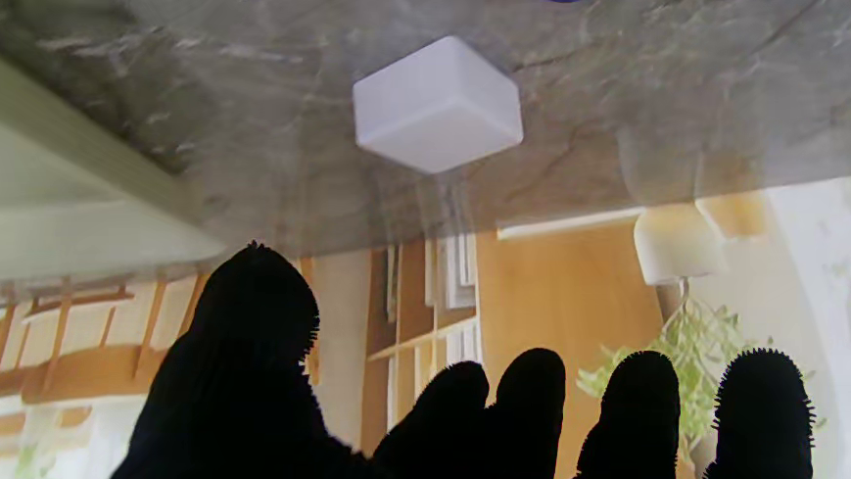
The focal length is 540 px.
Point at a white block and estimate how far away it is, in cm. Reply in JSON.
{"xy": [439, 102], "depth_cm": 21.7}
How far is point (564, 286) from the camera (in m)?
0.485
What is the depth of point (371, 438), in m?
0.461
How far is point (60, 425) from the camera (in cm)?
53.8
